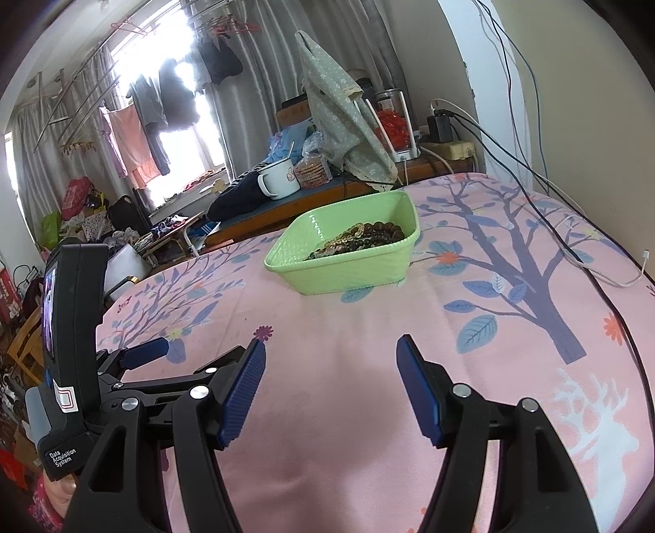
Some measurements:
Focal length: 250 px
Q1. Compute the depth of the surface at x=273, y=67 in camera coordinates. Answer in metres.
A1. Roughly 1.23 m.

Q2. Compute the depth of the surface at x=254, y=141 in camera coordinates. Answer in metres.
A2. Roughly 1.47 m.

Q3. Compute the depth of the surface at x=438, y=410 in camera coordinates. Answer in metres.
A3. Roughly 0.07 m.

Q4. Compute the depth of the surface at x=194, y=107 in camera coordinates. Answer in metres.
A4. Roughly 1.22 m.

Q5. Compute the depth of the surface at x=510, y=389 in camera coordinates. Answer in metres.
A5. Roughly 0.12 m.

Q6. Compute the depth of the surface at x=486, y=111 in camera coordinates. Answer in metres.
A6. Roughly 0.35 m.

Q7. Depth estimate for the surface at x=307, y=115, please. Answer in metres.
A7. Roughly 1.26 m.

